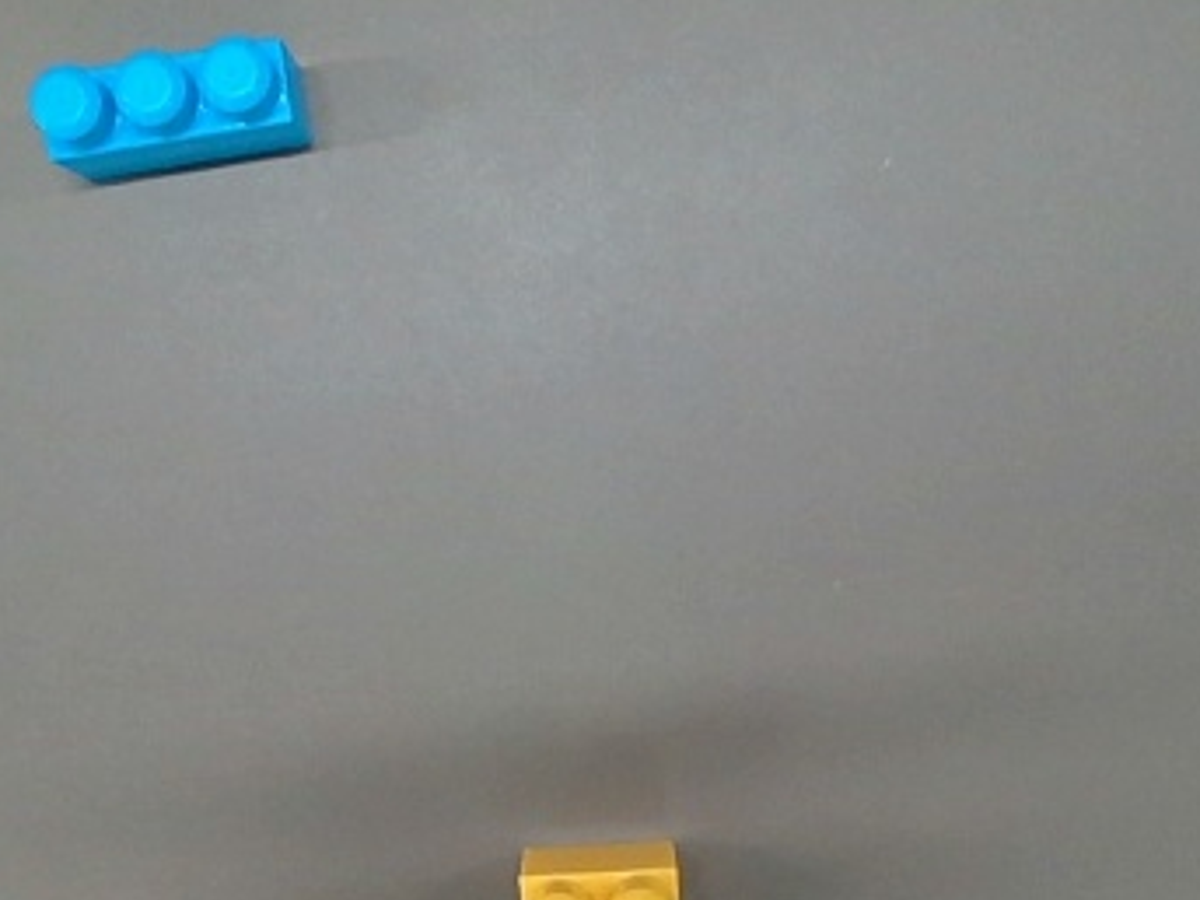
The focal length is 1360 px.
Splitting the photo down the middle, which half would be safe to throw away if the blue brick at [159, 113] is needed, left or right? right
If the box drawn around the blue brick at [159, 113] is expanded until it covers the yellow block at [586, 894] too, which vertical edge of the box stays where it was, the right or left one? left
